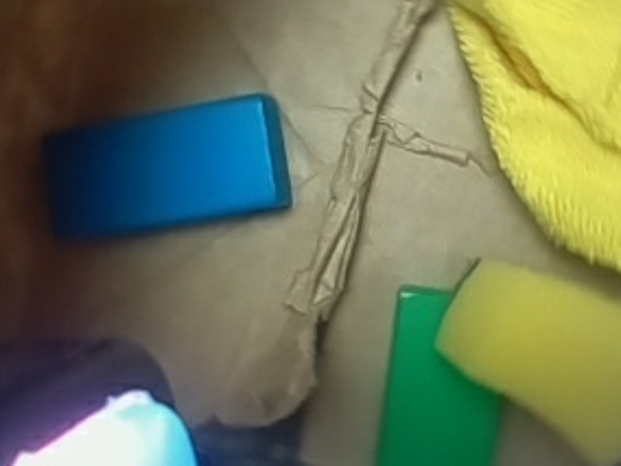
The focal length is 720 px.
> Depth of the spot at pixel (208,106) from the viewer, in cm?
18.8cm
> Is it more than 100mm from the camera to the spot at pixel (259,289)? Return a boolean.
true
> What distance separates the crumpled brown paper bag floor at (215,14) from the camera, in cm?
20.0cm
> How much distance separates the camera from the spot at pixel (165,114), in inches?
7.5in
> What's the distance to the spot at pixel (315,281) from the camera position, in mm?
190mm
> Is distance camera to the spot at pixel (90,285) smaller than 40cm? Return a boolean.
true
